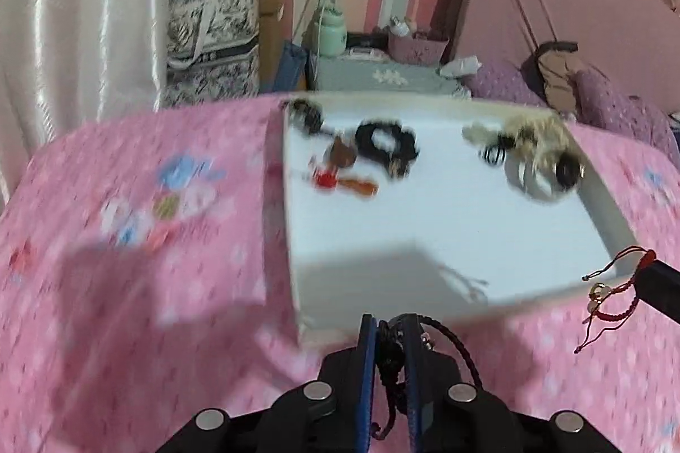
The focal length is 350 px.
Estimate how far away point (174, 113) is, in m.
0.32
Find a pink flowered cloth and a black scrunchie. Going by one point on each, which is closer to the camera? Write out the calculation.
Pink flowered cloth: pixel (131, 286), depth ≈ 20.5 cm
Black scrunchie: pixel (396, 162), depth ≈ 31.4 cm
Depths: 20.5 < 31.4
Closer: pink flowered cloth
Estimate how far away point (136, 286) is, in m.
0.21
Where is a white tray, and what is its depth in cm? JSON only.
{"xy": [449, 243], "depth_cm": 28.9}
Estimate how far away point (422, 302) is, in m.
0.26
